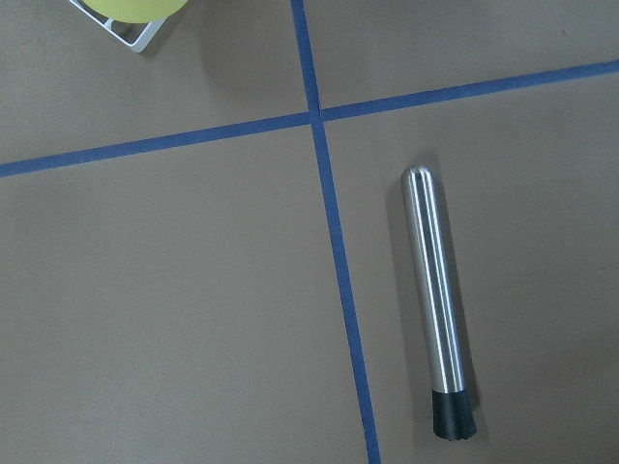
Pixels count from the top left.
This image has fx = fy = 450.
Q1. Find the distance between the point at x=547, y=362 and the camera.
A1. 36.2 centimeters

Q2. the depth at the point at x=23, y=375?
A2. 35.7 centimeters

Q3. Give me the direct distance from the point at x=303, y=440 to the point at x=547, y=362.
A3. 20.7 centimeters

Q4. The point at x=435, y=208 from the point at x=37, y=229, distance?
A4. 31.1 centimeters

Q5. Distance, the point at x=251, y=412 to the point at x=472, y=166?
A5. 26.3 centimeters

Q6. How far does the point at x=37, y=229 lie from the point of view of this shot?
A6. 35.3 centimeters

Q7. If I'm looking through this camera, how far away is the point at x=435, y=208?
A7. 34.2 centimeters

